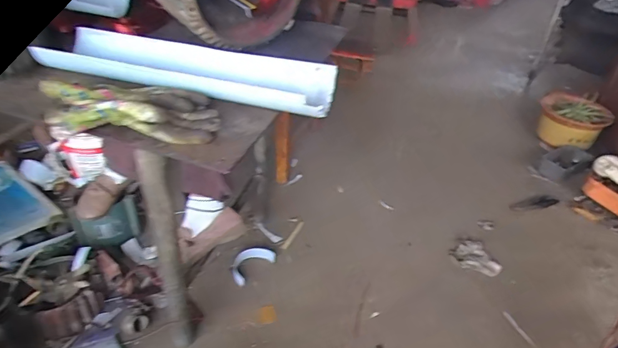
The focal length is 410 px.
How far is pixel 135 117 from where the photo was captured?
1.772 ft

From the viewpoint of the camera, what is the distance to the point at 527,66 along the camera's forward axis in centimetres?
228.0

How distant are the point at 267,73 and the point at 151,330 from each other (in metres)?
0.717

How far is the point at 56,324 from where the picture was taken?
97.6 cm

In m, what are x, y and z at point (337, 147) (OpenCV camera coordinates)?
(0.128, -0.123, 1.884)

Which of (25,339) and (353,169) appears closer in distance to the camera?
(25,339)

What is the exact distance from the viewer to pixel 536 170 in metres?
1.674

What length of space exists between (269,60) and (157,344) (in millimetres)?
744

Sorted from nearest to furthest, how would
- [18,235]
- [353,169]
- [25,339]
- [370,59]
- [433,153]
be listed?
[25,339], [18,235], [353,169], [433,153], [370,59]

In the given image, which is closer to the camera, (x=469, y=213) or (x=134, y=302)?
(x=134, y=302)

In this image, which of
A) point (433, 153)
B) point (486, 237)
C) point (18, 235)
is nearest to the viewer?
point (18, 235)

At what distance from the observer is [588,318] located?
1.133 meters

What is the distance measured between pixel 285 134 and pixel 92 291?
0.744 m

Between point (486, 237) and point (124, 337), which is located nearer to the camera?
point (124, 337)

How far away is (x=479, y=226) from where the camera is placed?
1.376m

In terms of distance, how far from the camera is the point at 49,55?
68.6 cm

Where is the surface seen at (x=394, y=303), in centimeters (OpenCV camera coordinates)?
(24.1, 36.5, 116.2)

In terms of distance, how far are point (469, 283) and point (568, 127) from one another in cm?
90.1

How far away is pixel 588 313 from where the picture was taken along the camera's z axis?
3.766ft

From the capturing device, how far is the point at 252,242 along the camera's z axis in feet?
4.314

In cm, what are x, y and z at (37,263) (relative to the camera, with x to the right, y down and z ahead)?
(-72.6, 23.8, 110.5)

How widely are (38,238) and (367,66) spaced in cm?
162.6

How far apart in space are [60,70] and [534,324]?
1.253 metres
